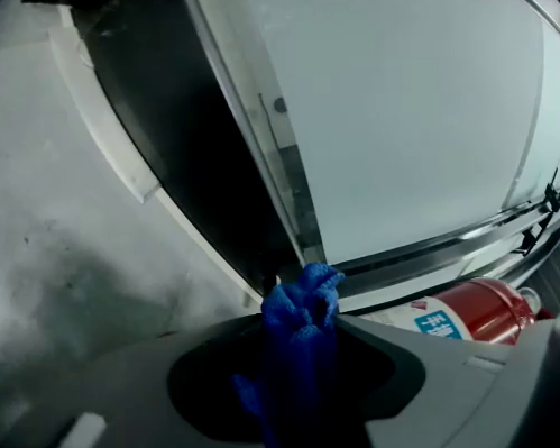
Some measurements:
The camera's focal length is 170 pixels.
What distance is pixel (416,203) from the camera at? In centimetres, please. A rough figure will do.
approx. 29 centimetres

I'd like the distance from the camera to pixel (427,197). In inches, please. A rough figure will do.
approx. 11 inches

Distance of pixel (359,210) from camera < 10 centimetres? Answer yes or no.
no

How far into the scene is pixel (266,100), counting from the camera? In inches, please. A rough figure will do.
approx. 8 inches

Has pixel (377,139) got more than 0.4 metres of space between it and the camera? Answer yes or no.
no

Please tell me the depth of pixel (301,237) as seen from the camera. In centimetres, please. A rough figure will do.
approx. 35 centimetres

